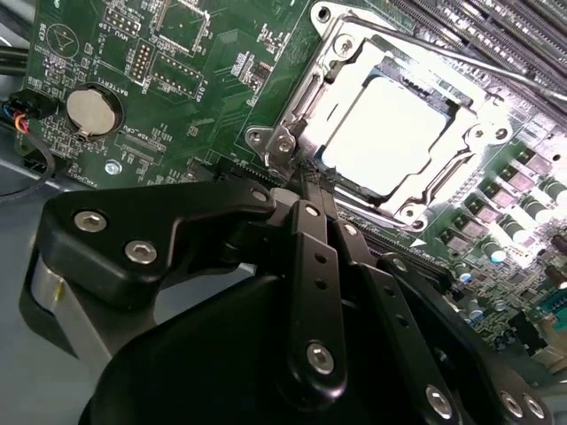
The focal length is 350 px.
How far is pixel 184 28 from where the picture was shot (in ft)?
0.44

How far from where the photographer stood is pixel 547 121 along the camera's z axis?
152 mm

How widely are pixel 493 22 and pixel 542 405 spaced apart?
12.7cm

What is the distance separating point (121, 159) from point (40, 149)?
32mm

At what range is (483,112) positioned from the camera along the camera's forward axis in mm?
148

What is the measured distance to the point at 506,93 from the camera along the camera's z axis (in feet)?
0.48

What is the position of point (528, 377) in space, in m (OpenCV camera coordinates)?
(0.147, 0.100, 0.208)

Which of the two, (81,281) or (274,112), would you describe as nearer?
(81,281)

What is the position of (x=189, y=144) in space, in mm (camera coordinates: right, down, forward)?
(-42, -30, 160)

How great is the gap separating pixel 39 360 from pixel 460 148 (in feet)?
0.73

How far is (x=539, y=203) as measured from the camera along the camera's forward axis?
0.558ft

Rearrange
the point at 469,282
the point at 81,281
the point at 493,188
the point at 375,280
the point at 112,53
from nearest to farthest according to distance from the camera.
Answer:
the point at 81,281 < the point at 375,280 < the point at 112,53 < the point at 493,188 < the point at 469,282

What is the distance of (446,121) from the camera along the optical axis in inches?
5.80

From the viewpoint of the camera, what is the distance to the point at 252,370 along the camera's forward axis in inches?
2.50

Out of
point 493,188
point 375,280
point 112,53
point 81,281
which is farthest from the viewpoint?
point 493,188

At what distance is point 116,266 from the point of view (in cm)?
6.6

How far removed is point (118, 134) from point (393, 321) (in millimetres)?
140

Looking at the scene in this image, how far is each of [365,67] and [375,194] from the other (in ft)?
0.19

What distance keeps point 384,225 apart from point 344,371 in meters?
0.13

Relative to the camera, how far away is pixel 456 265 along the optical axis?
19.4 centimetres

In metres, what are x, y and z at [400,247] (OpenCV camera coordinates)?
(0.064, 0.020, 0.188)

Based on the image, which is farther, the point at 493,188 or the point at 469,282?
the point at 469,282

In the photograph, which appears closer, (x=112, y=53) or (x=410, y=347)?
(x=410, y=347)
